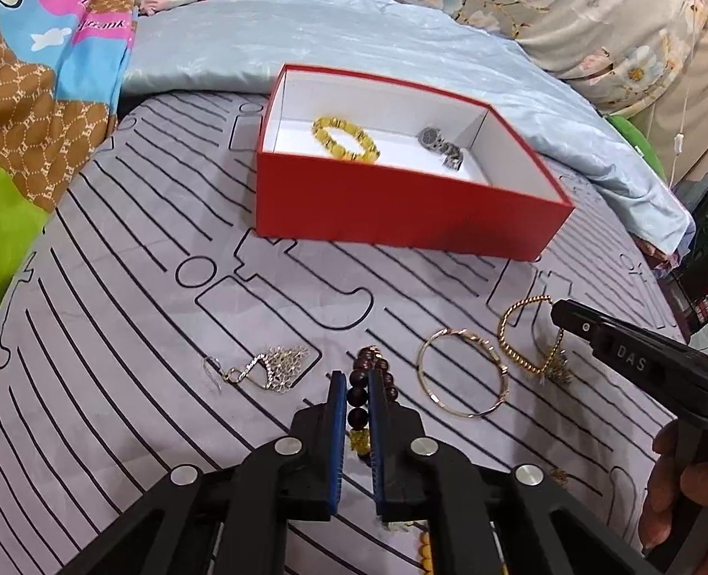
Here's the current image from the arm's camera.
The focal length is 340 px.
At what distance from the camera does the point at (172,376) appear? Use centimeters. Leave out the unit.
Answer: 15.4
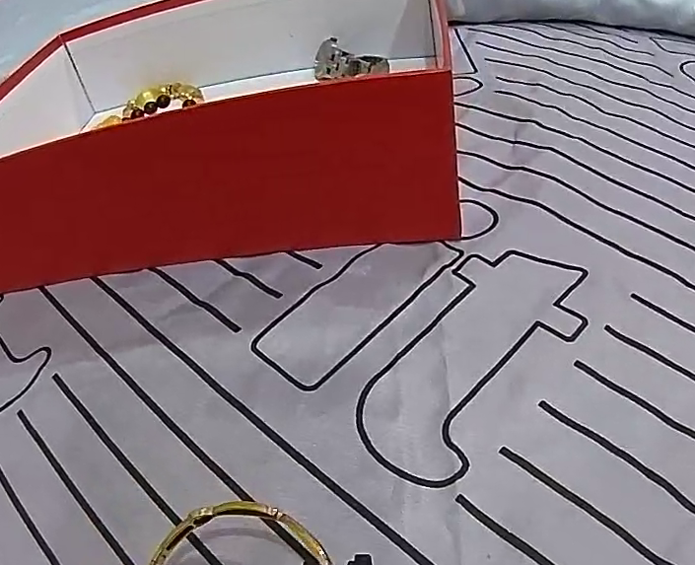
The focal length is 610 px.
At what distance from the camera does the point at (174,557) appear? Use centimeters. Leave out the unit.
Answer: 14.8
